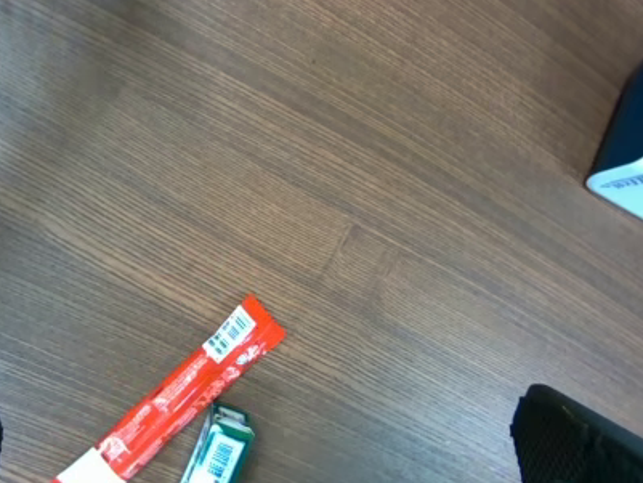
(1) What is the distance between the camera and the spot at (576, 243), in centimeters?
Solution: Roughly 39.7 cm.
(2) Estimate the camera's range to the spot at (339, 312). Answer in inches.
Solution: It's about 13.3 in away.
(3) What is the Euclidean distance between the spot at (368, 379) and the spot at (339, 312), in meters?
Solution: That's roughly 0.049 m.
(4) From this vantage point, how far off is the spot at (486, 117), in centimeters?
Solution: Looks like 37.1 cm.
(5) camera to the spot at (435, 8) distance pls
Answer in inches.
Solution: The camera is 14.0 in from the spot at (435, 8).
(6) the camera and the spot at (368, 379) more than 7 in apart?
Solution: Yes
